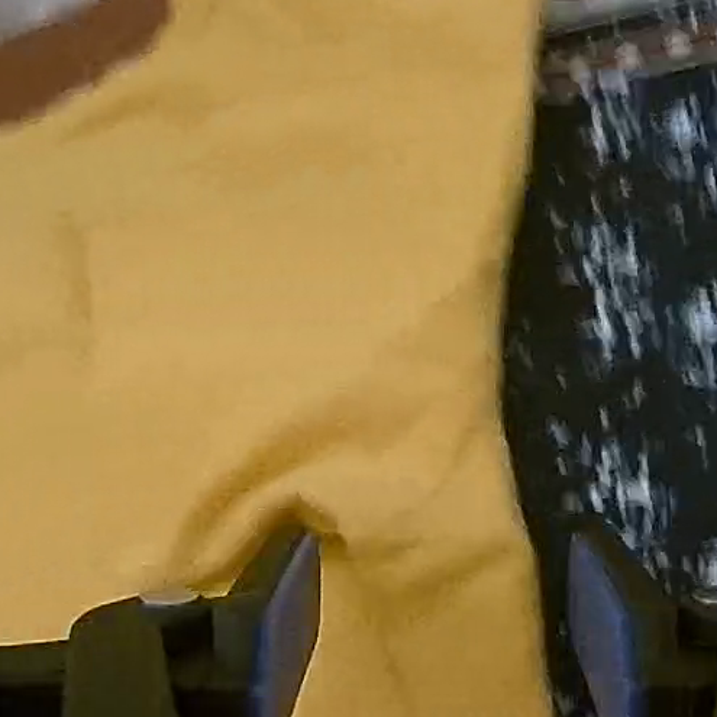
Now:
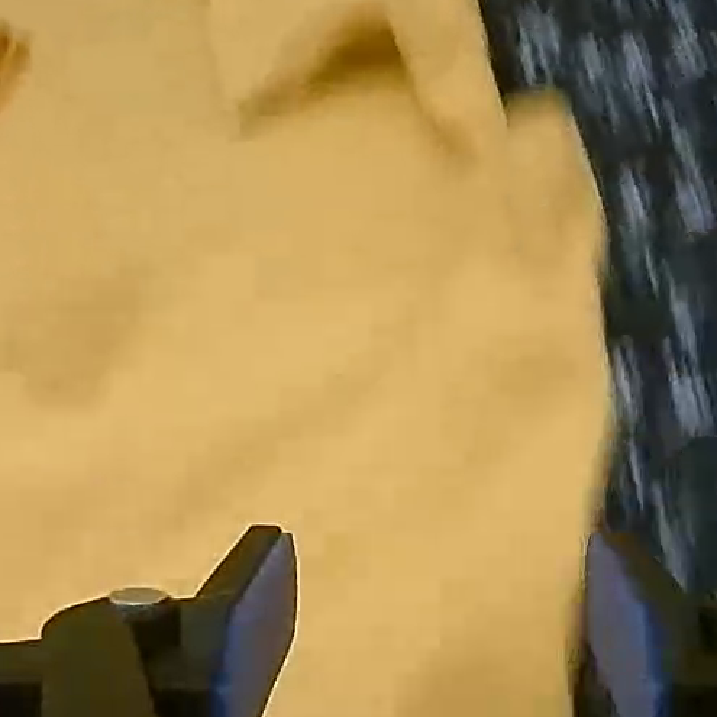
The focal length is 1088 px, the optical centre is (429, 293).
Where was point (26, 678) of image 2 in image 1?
on the gripper
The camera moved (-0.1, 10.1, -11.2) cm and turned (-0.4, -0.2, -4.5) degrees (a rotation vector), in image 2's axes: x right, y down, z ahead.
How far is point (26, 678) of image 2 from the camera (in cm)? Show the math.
Same point in image 1: it moves with the camera, so can't triangulate
Depth ≈ 8.4 cm
